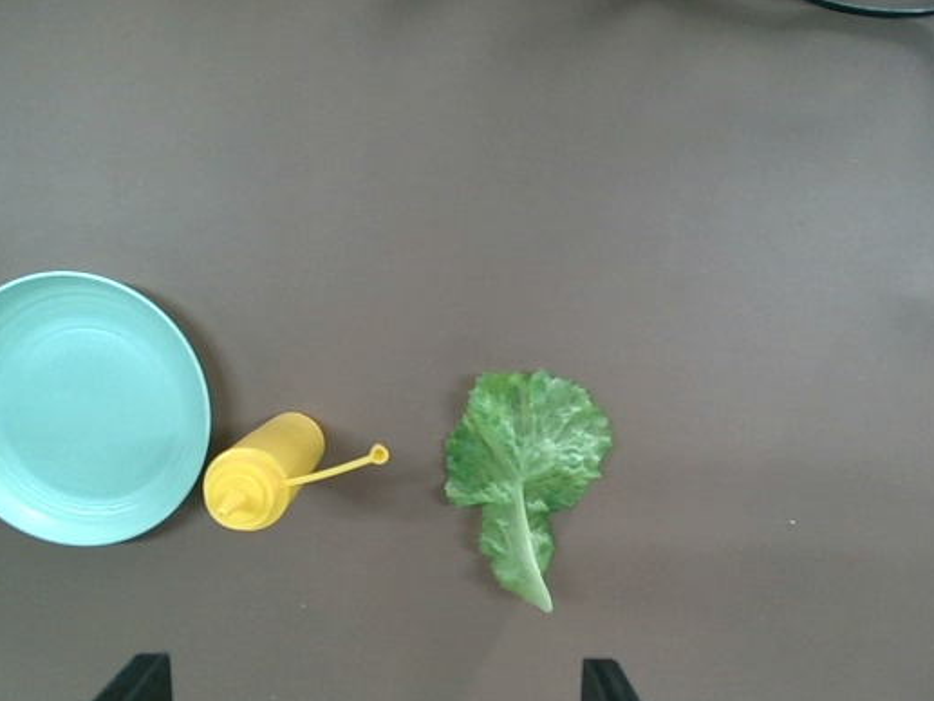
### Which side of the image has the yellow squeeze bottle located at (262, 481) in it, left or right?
left

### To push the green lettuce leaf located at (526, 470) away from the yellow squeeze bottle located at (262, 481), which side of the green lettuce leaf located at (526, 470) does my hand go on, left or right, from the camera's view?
left

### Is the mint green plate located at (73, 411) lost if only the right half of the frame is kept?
yes

